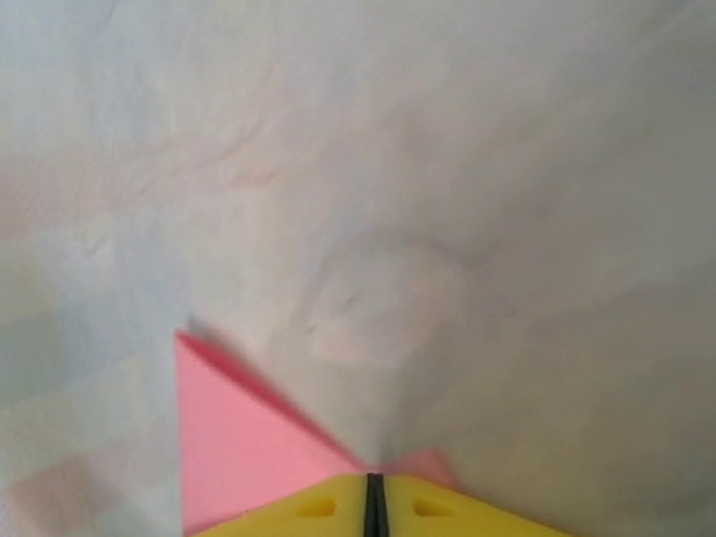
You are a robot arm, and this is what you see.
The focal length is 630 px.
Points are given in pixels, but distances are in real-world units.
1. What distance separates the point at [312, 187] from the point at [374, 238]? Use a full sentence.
The distance of the point at [312, 187] from the point at [374, 238] is about 1.3 centimetres.
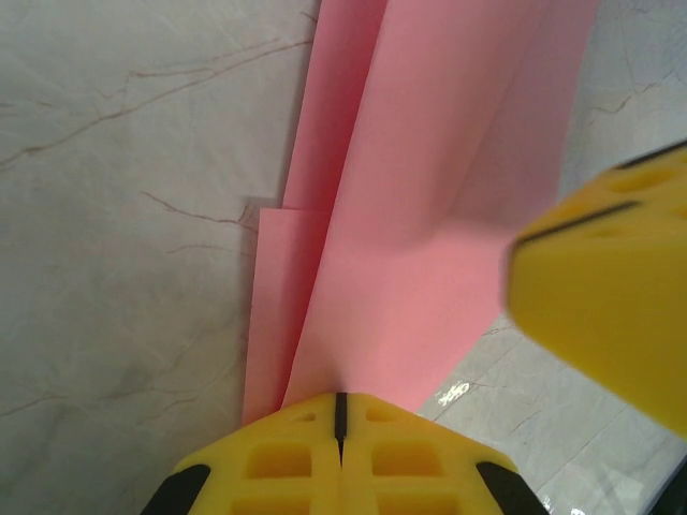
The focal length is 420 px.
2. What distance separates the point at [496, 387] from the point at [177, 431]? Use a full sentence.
The distance of the point at [496, 387] from the point at [177, 431] is about 10.0 centimetres.
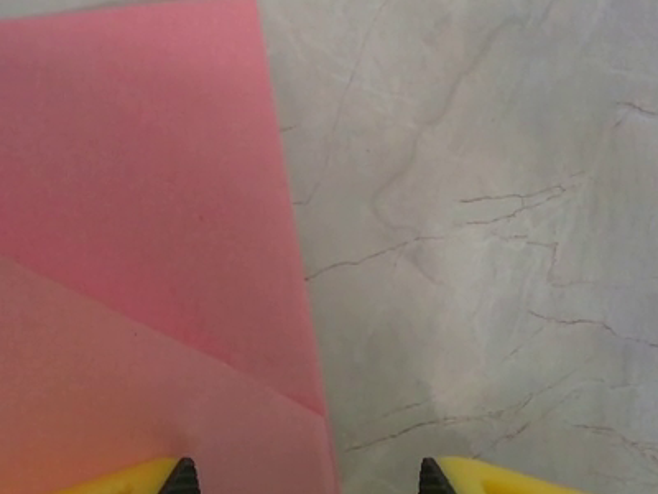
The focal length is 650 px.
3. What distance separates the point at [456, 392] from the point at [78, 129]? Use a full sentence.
The distance of the point at [456, 392] from the point at [78, 129] is about 8.5 centimetres.
